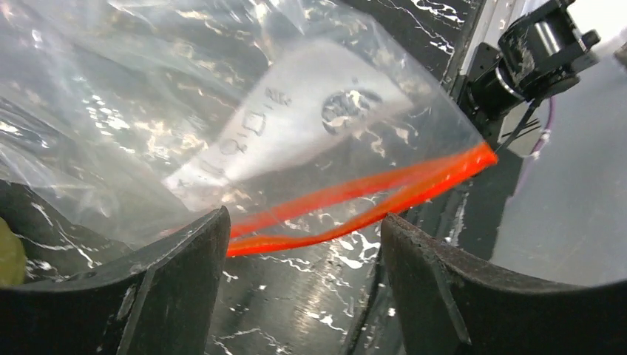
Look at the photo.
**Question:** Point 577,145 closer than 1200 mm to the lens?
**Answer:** Yep.

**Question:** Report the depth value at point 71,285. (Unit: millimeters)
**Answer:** 66 mm.

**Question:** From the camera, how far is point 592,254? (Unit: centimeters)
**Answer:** 41.6 cm.

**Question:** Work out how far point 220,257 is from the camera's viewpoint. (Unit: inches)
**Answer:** 5.5 in.

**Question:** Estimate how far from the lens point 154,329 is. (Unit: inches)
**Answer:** 3.2 in.

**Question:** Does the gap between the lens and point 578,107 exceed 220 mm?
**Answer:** Yep.

